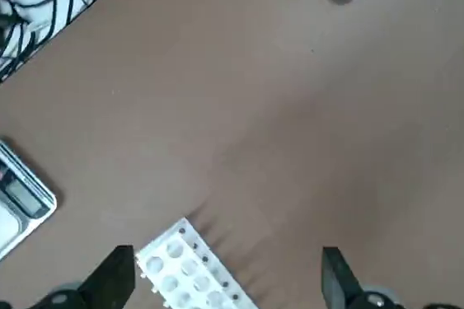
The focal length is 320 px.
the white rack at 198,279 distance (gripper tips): 12.7 inches
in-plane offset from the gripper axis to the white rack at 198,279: 2.5 inches to the left / 6.6 inches down
